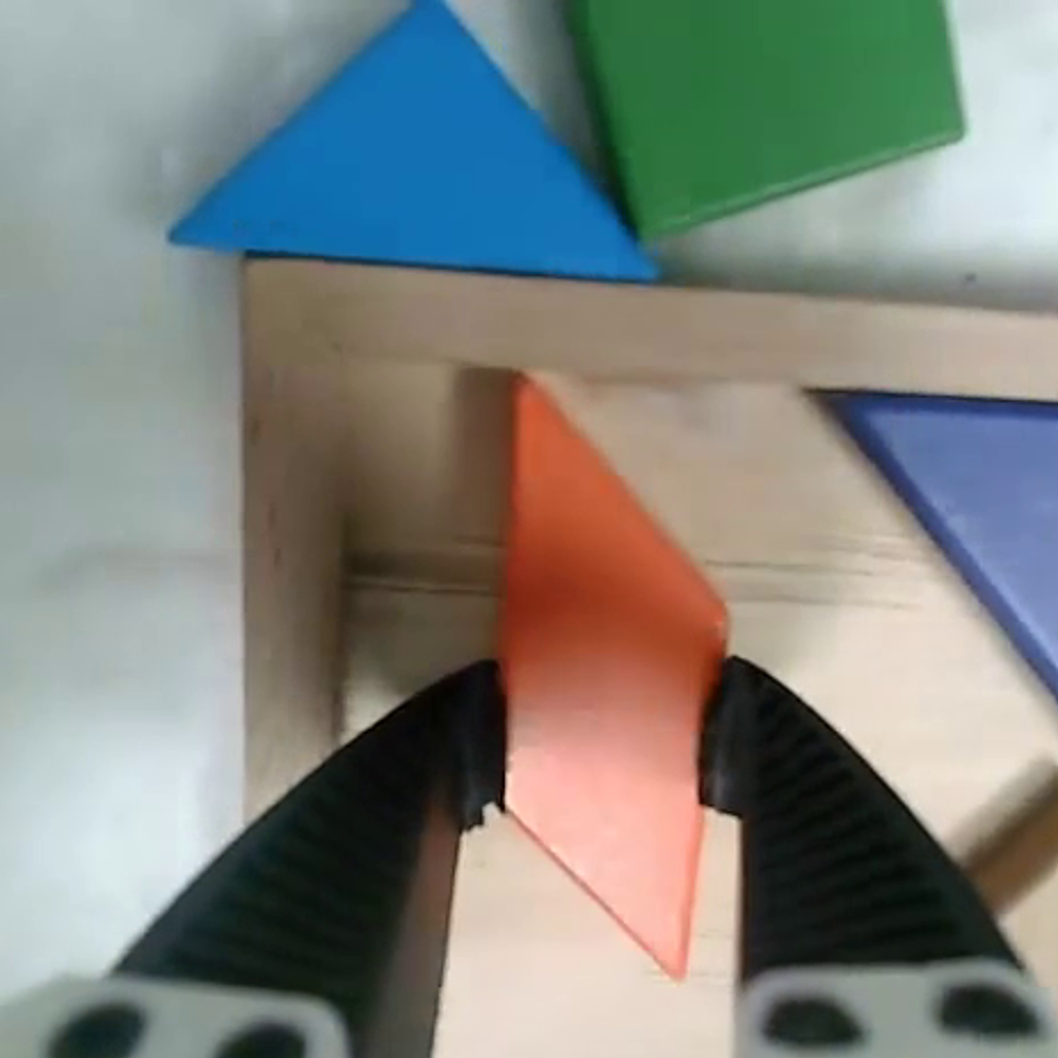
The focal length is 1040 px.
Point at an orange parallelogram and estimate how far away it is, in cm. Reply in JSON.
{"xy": [606, 663], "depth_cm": 12.5}
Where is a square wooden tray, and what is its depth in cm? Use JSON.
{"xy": [295, 572], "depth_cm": 11.6}
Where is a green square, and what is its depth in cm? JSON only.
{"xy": [764, 90], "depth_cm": 10.7}
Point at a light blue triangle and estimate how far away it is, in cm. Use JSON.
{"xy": [412, 172], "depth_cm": 10.4}
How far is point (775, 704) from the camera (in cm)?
11.9
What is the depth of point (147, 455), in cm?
11.3
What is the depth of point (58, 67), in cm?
10.1
